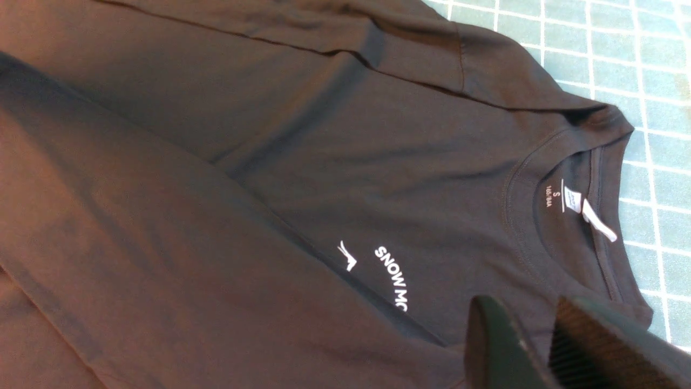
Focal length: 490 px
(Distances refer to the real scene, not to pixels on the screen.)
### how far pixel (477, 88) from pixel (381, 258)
About 19.0 cm.

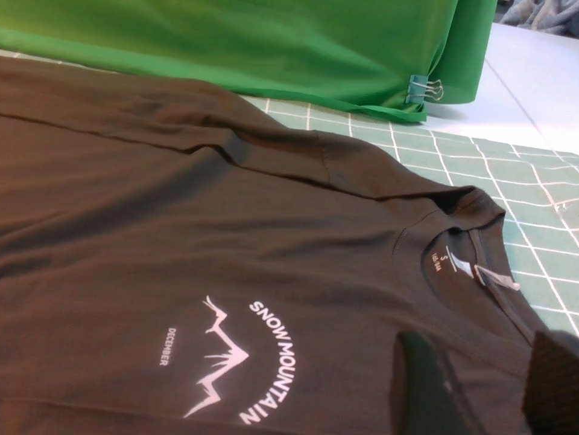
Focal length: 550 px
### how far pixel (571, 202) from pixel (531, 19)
About 96.2 cm.

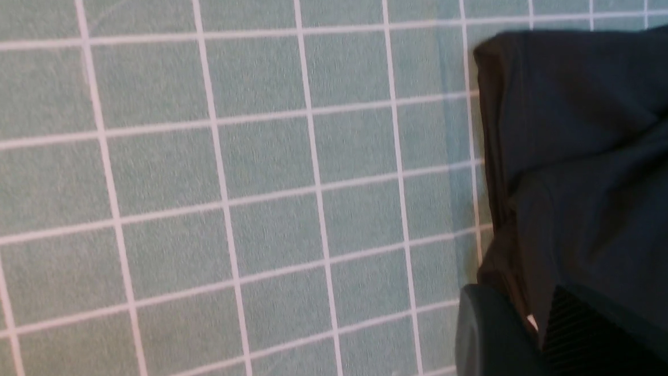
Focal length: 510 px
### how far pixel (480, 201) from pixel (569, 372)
About 20.1 cm.

